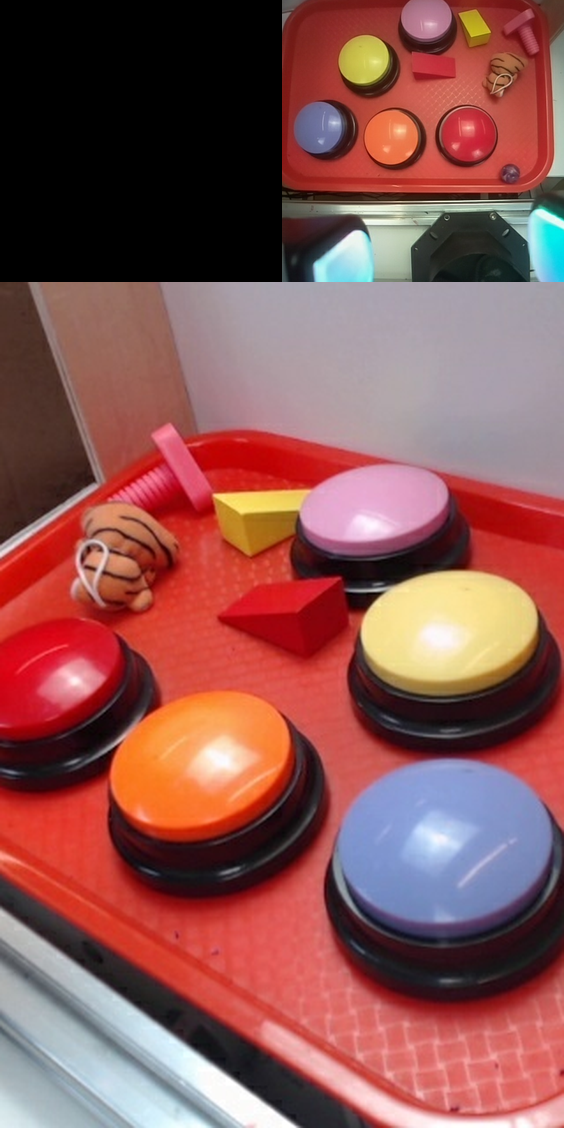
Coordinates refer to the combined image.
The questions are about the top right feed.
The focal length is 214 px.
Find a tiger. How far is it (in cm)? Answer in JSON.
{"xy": [503, 71], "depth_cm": 28.7}
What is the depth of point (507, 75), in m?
0.292
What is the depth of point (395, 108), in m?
0.301
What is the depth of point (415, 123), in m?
0.293
